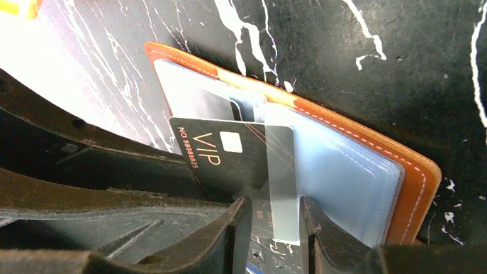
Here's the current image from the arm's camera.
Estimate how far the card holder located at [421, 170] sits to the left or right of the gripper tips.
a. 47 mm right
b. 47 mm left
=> a.
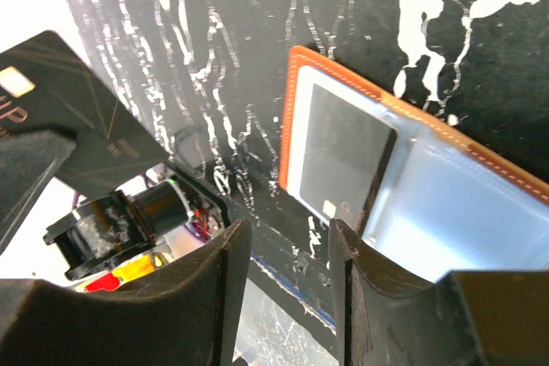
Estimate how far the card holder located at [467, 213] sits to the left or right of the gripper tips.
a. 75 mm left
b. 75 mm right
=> b.
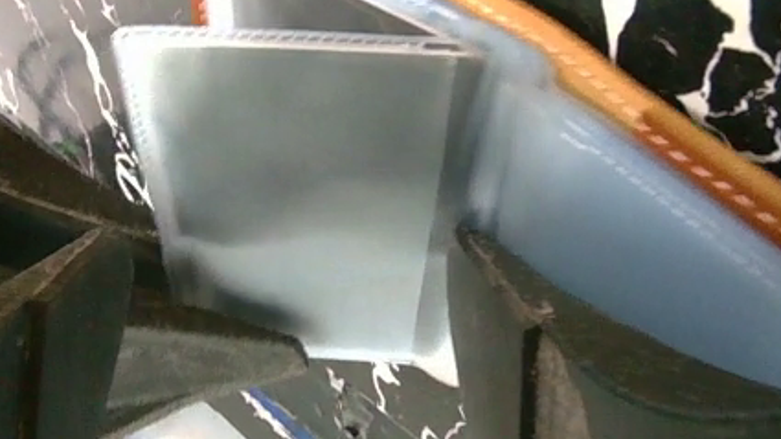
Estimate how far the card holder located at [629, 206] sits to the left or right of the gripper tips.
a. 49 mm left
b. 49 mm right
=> b.
